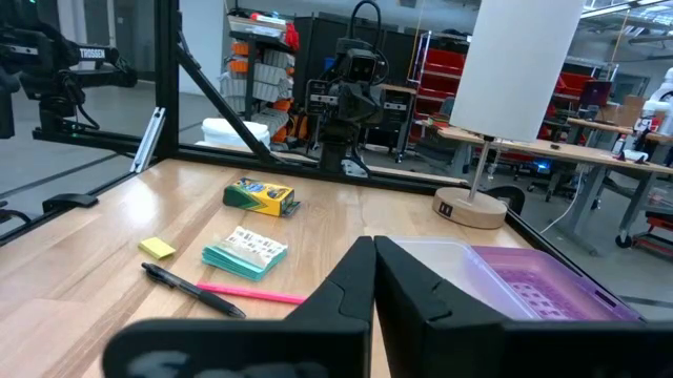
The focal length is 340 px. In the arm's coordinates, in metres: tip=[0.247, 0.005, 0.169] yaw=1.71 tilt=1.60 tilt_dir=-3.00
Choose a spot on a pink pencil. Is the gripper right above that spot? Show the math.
Pink pencil: pixel (232, 290)
Going straight down, the gripper lands: below the image
Gap right in the image ≈ -0.098 m
Gap up in the image ≈ 0.210 m
Image right, in the arm's axes = (cos(yaw), sin(yaw)) = (cos(1.71), sin(1.71)) = (-0.139, 0.990)
Image up, in the arm's axes = (-sin(yaw), cos(yaw)) = (-0.990, -0.139)
Move = gap right * image right + gap up * image up = -0.098 * (-0.139, 0.990) + 0.210 * (-0.990, -0.139) = (-0.194, -0.126) m
Goal = tip + move = (0.247, 0.005) + (-0.194, -0.126) = (0.053, -0.121) m
Distance to move = sqrt((-0.194)^2 + (-0.126)^2) = 0.231 m
Lined up (within 0.02 m)? 0.231 >= 0.02, so no
